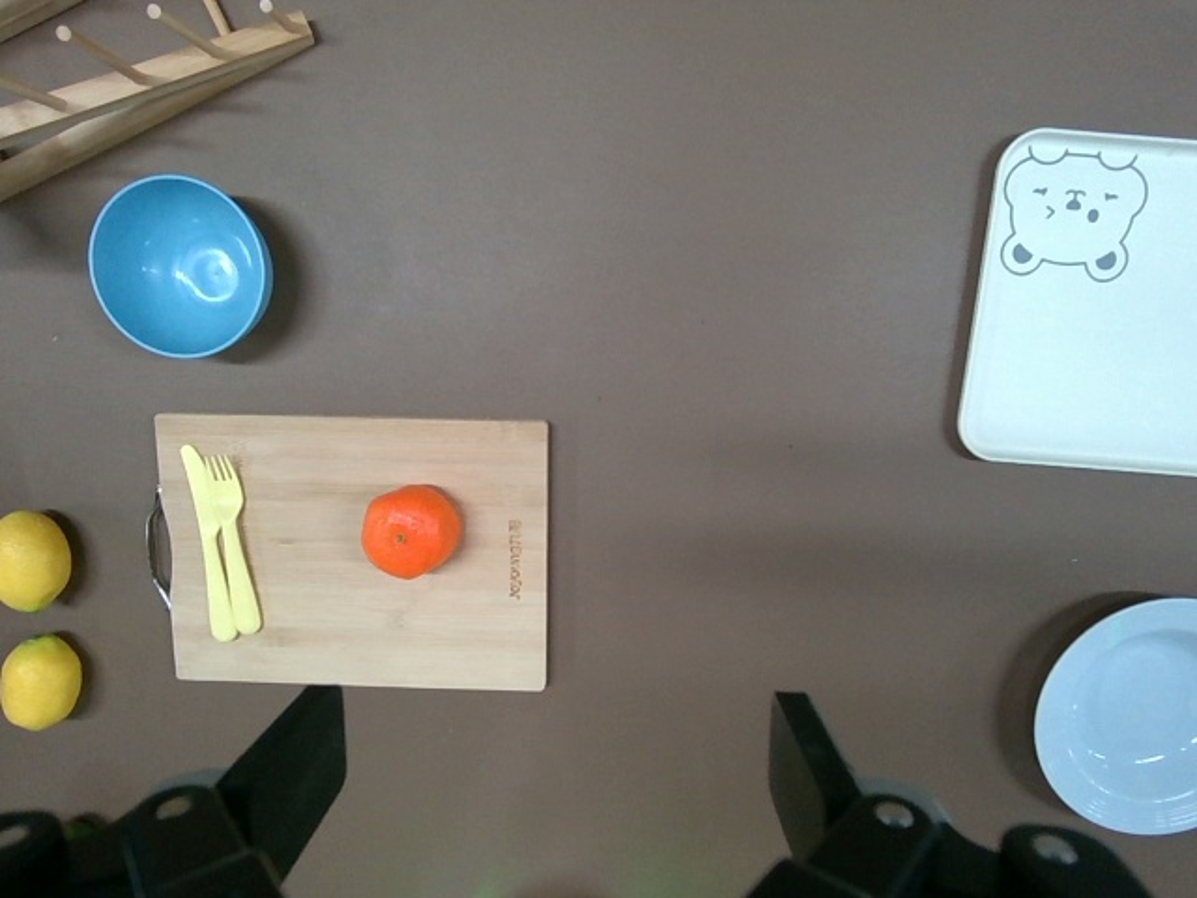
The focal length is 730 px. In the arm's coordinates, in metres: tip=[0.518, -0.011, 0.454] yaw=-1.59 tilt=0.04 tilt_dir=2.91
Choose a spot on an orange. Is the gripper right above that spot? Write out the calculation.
Orange: at (414, 522)
Spot straight below the gripper: (597, 463)
Gap right in the picture: about -0.140 m
Gap up in the picture: about -0.034 m
Picture right, in the arm's axes = (cos(yaw), sin(yaw)) = (cos(-1.59), sin(-1.59)) = (-0.019, -1.000)
Picture up, in the arm's axes = (-sin(yaw), cos(yaw)) = (1.000, -0.019)
Move = gap right * picture right + gap up * picture up = -0.140 * (-0.019, -1.000) + (-0.034) * (1.000, -0.019) = (-0.031, 0.141) m
Target = tip + move = (0.518, -0.011) + (-0.031, 0.141) = (0.487, 0.130) m
Length of the move = sqrt((-0.031)^2 + 0.141^2) = 0.144 m
Lined up (within 0.02 m)? 0.144 >= 0.02, so no
